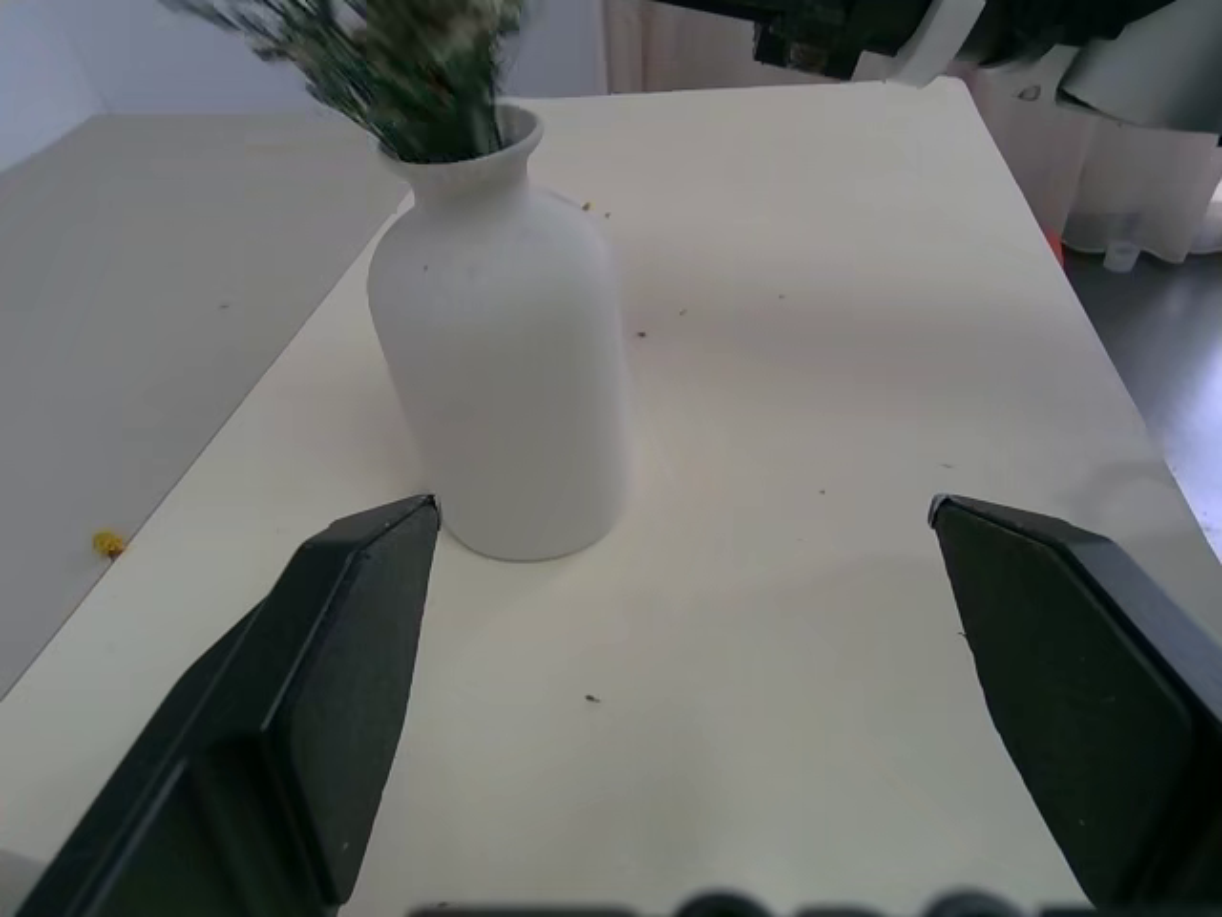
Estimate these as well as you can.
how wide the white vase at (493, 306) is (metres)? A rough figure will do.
That'd be about 0.07 metres.
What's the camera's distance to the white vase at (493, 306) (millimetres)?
It's about 205 millimetres away.
